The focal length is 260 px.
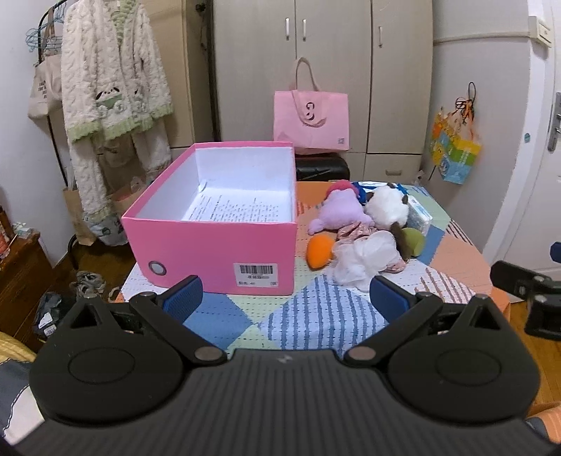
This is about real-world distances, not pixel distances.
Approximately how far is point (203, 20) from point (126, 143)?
79.4 cm

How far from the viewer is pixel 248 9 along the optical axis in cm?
86.1

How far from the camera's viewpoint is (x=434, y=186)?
119.2 cm

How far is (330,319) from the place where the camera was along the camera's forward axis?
282mm

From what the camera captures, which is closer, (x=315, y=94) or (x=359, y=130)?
(x=315, y=94)

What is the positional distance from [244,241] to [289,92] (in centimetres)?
93.5

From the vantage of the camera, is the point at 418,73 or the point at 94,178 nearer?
the point at 94,178

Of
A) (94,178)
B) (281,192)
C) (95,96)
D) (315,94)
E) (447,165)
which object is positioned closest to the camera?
(281,192)

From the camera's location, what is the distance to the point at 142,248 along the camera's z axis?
28.9cm

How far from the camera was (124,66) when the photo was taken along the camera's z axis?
785 millimetres

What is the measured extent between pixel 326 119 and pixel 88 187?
39.31 inches

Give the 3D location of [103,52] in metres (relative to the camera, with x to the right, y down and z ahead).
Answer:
(-0.661, -0.601, 0.648)

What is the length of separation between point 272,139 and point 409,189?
760 mm

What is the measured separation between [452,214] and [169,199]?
1.153m

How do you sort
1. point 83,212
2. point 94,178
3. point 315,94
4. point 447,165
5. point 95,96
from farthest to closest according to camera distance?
point 83,212 > point 315,94 > point 447,165 > point 94,178 > point 95,96

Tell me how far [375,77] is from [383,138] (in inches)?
12.48

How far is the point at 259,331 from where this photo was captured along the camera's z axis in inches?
10.79

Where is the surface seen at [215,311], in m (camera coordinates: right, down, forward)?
(-0.082, 0.115, 0.296)

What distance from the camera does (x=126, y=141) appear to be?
1164 millimetres

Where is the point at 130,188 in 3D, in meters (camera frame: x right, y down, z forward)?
(-0.750, -0.135, 1.122)

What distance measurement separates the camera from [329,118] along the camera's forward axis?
3.393 feet

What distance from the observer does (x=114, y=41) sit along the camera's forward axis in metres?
0.674
